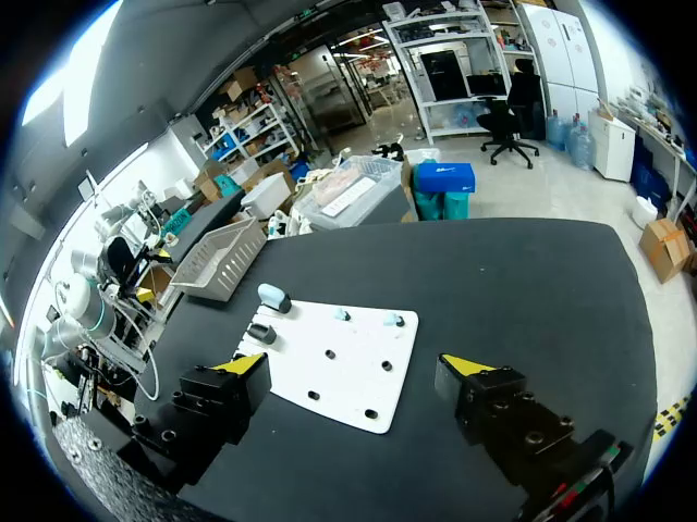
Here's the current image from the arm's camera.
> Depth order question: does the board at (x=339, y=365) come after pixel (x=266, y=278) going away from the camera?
Nope
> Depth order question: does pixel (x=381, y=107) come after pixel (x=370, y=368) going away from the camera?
Yep
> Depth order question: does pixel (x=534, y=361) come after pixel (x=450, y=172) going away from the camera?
Nope
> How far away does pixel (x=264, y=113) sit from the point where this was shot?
Relative to the camera, pixel (x=264, y=113) sits at a depth of 285.2 centimetres.
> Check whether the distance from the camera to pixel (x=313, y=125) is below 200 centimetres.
Nope
